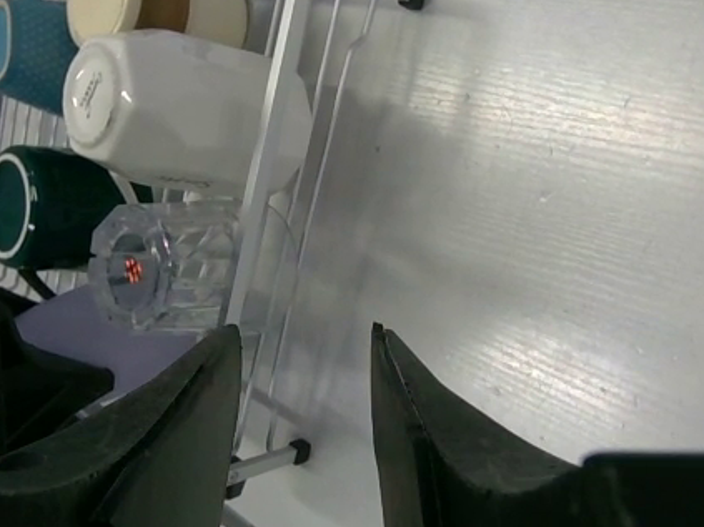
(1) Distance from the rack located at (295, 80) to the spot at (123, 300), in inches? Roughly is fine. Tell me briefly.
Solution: roughly 6 inches
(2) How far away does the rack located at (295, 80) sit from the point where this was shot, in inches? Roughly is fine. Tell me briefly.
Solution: Looks like 14 inches.
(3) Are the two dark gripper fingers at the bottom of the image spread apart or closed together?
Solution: The gripper fingers are spread apart.
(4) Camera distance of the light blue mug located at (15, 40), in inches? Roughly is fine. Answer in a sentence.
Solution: Its depth is about 15 inches.
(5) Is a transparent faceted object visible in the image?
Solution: Yes, a transparent faceted object is visible.
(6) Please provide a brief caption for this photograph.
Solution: Assorted drinkware on a wire rack
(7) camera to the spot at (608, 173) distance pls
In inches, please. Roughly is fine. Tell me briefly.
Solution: Maybe 13 inches.
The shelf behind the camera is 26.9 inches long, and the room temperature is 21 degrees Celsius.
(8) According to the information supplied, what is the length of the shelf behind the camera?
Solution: 26.9 inches
